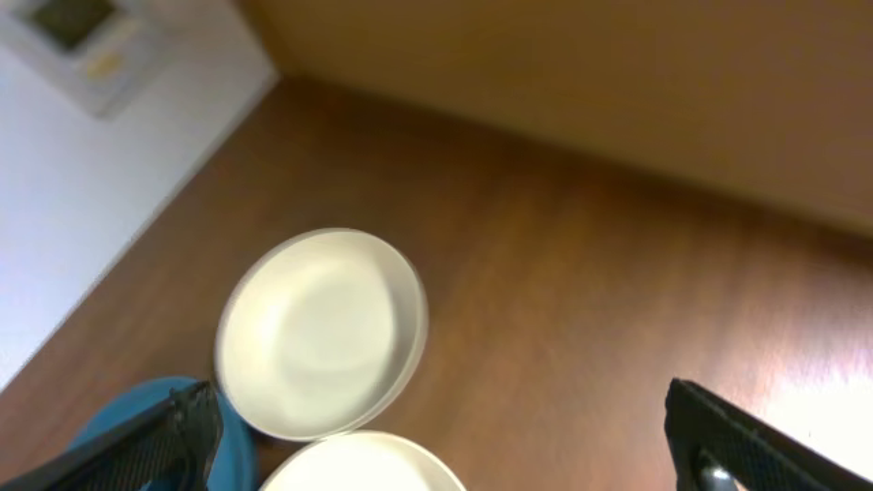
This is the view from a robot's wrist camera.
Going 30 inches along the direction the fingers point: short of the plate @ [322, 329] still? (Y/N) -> N.
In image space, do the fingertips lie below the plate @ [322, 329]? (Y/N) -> Y.
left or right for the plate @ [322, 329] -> Left, as far as I can tell.
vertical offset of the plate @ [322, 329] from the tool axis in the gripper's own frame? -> Move 7.8 inches down.
